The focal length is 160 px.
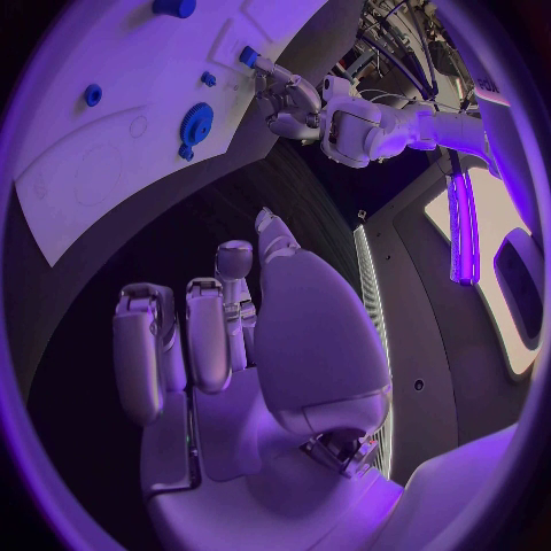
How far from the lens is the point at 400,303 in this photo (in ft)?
4.318

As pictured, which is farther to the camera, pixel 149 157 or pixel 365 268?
pixel 365 268

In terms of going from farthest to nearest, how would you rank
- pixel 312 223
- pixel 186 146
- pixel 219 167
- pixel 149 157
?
pixel 312 223, pixel 219 167, pixel 186 146, pixel 149 157

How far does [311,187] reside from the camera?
200.8 cm

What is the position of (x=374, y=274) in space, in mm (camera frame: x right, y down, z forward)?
(1413, -11, 1826)

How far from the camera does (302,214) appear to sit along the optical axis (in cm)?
140.2

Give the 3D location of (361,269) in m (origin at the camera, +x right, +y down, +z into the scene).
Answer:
(1.361, -0.082, 2.103)

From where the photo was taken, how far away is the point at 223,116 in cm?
22.5

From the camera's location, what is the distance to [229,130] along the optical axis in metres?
0.278

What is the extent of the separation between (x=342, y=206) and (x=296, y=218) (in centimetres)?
193.9

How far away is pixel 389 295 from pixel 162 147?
2042 mm

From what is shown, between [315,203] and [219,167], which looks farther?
[315,203]

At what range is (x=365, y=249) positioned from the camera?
7.378 feet

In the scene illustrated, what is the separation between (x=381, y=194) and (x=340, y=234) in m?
1.352

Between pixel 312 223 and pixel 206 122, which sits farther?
pixel 312 223

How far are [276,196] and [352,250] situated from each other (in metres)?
1.694

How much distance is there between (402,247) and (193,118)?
7.828ft

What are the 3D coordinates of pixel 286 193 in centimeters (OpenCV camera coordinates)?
(14.4, -60.6, 133.9)

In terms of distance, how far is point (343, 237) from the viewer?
218.4cm

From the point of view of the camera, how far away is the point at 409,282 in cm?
132.3

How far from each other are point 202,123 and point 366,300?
2.066 metres

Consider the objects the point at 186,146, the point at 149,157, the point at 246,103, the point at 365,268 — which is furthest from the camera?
the point at 365,268

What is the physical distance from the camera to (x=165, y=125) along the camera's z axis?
0.451 ft
